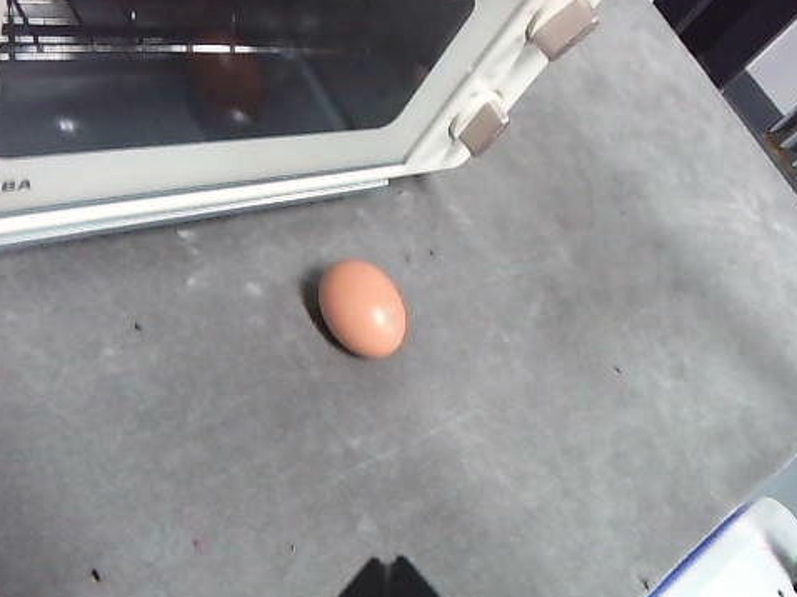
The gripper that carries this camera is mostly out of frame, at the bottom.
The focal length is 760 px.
jaw tip to the egg at (360, 302) distance = 0.300 m
